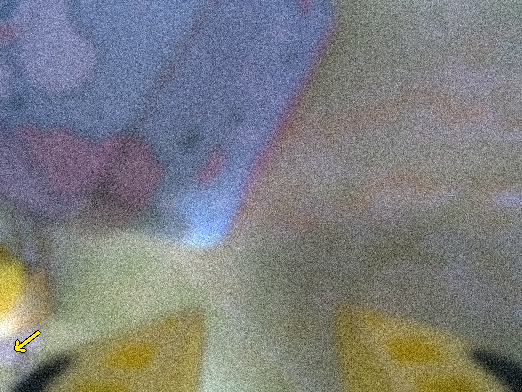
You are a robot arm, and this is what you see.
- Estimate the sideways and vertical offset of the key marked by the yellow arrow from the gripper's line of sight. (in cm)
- 11.8 centimetres left, 5.6 centimetres down
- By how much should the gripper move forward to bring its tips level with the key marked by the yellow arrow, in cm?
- 3.6 centimetres
